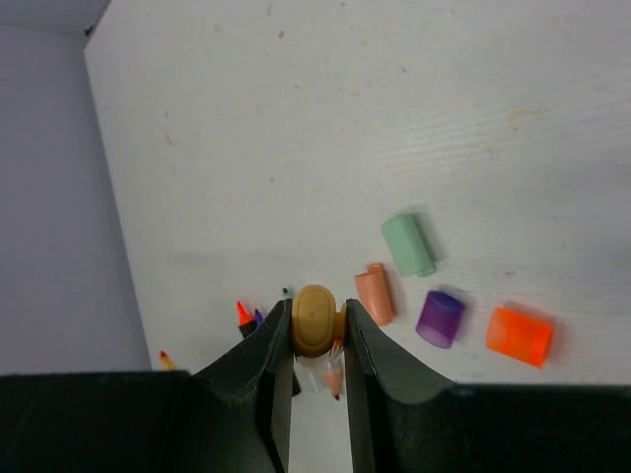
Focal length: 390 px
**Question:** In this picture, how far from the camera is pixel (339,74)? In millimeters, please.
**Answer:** 289

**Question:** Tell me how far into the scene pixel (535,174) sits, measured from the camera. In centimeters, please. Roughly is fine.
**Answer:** 20

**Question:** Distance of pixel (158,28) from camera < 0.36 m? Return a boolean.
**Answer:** False

